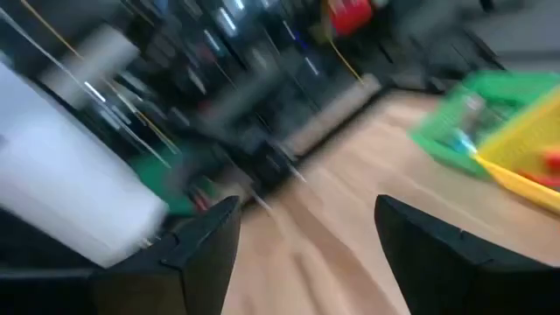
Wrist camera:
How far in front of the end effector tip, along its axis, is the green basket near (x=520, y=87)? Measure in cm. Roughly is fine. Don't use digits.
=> twenty-nine centimetres
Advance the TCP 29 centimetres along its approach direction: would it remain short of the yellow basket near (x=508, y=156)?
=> no
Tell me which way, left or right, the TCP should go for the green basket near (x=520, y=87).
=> right
